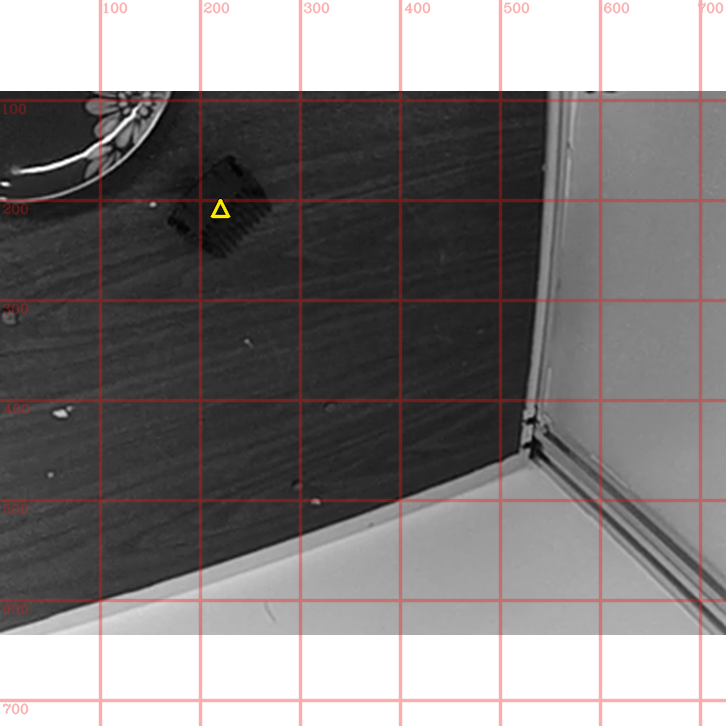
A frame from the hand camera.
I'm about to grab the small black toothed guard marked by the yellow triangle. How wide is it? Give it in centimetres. 5.2 centimeters
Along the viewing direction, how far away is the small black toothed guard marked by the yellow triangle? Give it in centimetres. 35.5 centimeters
